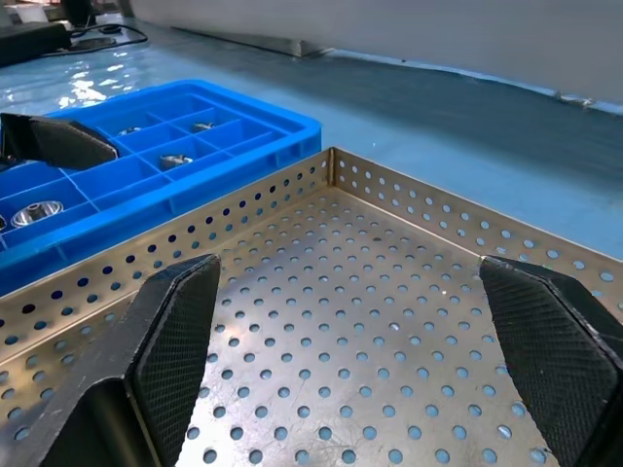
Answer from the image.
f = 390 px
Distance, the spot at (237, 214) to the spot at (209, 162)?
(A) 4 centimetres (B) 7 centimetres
(B) 7 centimetres
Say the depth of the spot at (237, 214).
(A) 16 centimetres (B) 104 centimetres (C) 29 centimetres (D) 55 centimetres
(C) 29 centimetres
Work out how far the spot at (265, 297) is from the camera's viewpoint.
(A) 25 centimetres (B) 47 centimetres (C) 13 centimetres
(A) 25 centimetres
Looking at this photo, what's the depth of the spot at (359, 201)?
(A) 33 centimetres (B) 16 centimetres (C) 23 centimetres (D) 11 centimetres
(A) 33 centimetres
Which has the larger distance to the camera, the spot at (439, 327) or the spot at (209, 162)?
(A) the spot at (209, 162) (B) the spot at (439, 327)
(A) the spot at (209, 162)
